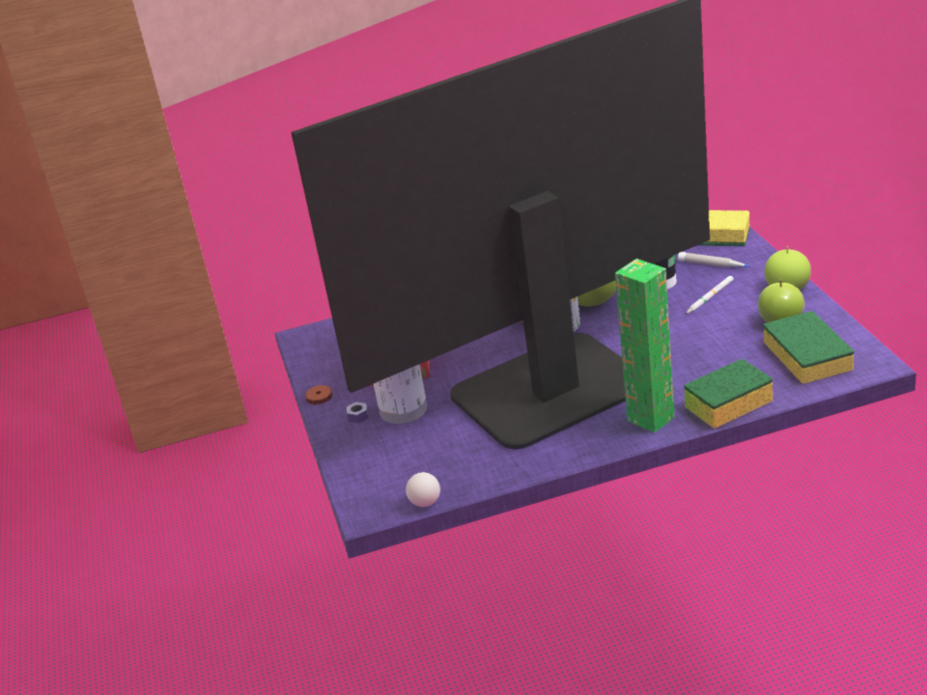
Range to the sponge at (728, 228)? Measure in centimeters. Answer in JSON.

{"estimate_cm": 193}

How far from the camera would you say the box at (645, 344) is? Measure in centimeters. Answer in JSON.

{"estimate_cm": 152}

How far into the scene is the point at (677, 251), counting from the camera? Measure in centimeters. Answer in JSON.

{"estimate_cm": 170}

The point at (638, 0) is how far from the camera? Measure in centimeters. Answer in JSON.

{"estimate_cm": 532}

